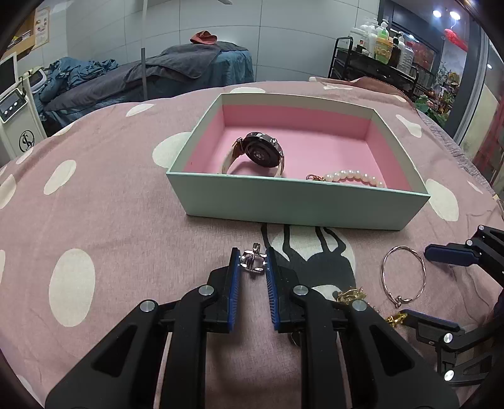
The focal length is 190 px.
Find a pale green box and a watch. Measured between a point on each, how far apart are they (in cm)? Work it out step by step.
Pale green box: pixel (221, 196), depth ≈ 13.3 cm
Watch: pixel (263, 149), depth ≈ 16.9 cm
Gap in the image plane ≈ 5.4 cm
Depth gap = 16.9 - 13.3 = 3.6 cm
Straight-line distance = √(gap in the image plane² + depth gap²) = √(5.4² + 3.6²) = 6.5 cm
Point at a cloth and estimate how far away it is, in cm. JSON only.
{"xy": [97, 232], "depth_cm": 13.1}
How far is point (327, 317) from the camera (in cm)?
6.0
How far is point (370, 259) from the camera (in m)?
0.13
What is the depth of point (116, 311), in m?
0.09
